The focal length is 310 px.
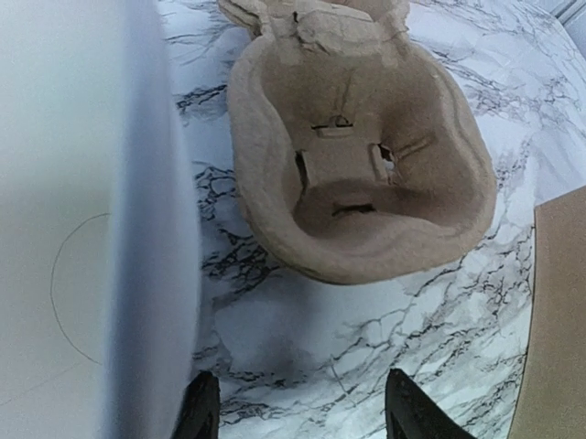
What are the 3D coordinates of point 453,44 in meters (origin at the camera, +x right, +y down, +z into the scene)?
(0.136, -0.159, 0.216)

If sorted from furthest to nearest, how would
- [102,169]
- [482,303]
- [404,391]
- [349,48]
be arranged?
[482,303]
[102,169]
[349,48]
[404,391]

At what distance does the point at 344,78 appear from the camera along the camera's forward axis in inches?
4.90

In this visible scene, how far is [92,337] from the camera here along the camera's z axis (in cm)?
11.5

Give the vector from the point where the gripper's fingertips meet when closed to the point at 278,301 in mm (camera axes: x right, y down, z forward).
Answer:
(-10, -19, 44)

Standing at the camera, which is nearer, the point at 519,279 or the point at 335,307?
the point at 335,307

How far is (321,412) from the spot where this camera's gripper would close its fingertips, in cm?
5.0

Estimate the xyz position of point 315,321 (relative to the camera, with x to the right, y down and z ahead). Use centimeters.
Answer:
(0.8, 4.4, 13.8)

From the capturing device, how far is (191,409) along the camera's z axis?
0.227ft

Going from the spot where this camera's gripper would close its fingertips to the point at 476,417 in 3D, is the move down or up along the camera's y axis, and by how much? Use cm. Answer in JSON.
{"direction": "down", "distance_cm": 6.2}

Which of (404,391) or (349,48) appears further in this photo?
(349,48)

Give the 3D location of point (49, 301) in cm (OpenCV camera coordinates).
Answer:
(-12.1, 3.7, 11.4)

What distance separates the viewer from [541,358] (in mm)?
146

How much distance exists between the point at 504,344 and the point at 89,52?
1.062 ft

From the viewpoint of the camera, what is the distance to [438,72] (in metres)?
0.121

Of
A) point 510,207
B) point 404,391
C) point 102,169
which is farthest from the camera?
point 510,207

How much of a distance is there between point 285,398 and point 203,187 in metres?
0.106

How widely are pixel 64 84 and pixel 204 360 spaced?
0.180 meters

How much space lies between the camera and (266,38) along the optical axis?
106mm

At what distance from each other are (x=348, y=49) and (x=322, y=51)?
11 mm

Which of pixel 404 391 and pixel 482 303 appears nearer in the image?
pixel 404 391

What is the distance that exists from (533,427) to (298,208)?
7.96 inches

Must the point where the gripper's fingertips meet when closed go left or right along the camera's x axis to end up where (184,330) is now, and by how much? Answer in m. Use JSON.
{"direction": "left", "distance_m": 0.051}

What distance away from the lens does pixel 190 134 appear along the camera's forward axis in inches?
5.83

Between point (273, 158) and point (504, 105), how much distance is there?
230 millimetres

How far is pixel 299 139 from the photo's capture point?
142mm

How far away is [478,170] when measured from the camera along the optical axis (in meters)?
0.112
